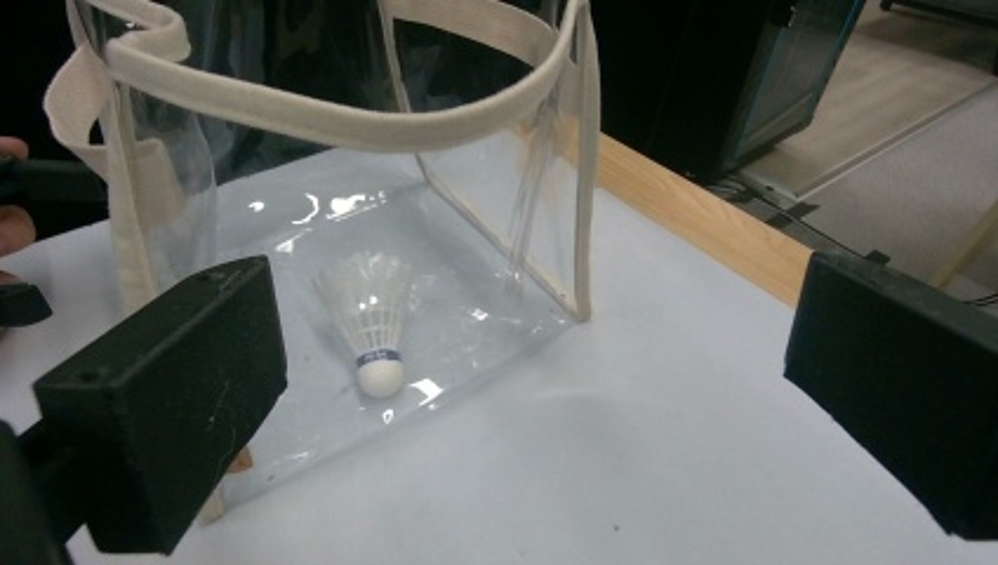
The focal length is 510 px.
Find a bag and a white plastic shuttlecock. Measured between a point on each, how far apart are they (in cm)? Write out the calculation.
Bag: pixel (354, 137), depth ≈ 12.4 cm
White plastic shuttlecock: pixel (366, 286), depth ≈ 36.4 cm
Gap across the image ≈ 7.0 cm
Depth gap = 36.4 − 12.4 = 24.0 cm
Total distance = √(gap across the image² + depth gap²) = √(7.0² + 24.0²) = 25.0 cm
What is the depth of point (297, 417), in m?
0.29
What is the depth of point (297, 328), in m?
0.34
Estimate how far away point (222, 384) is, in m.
0.07
